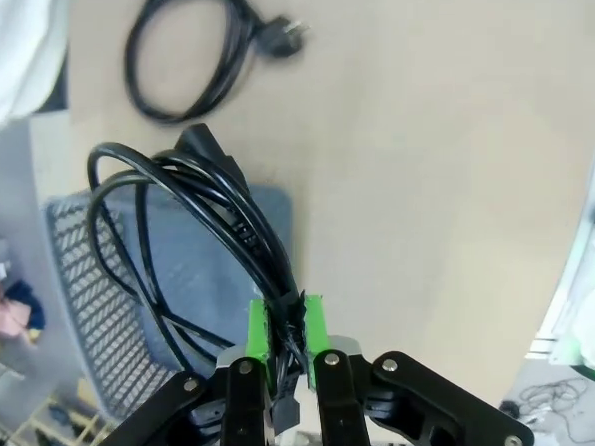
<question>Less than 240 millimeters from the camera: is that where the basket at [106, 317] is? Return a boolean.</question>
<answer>False</answer>
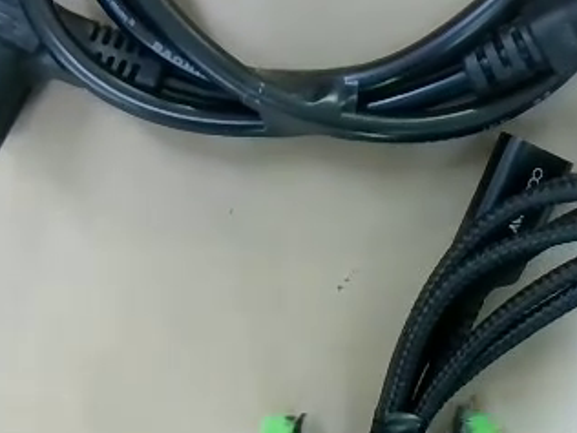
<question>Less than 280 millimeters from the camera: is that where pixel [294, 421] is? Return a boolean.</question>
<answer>True</answer>
